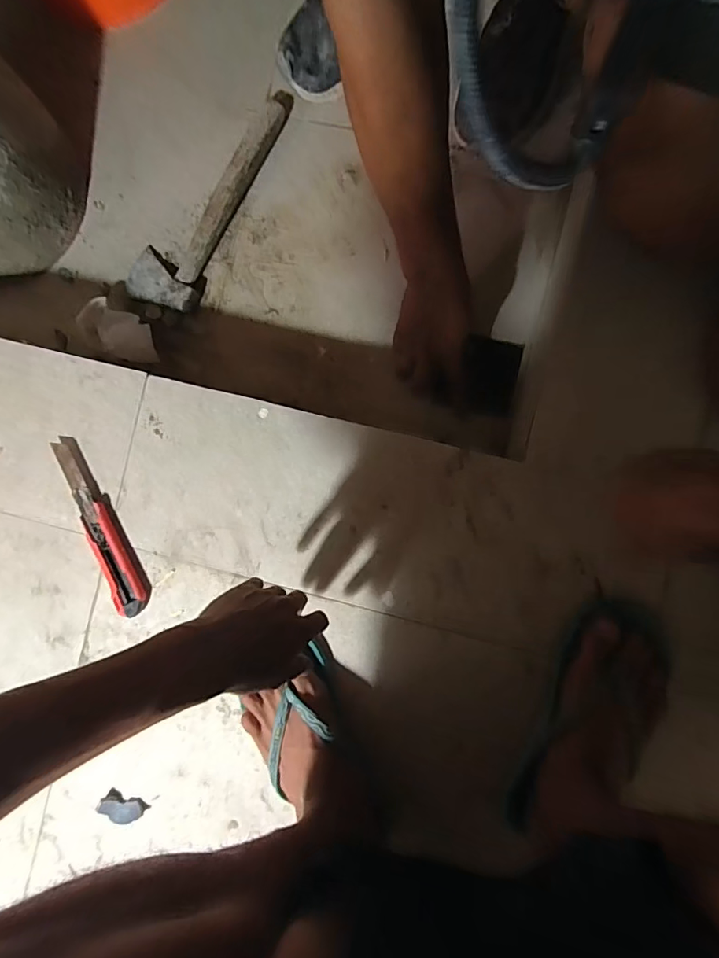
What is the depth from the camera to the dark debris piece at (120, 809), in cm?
52.1
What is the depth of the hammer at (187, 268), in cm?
63.2
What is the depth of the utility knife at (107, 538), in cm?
52.1
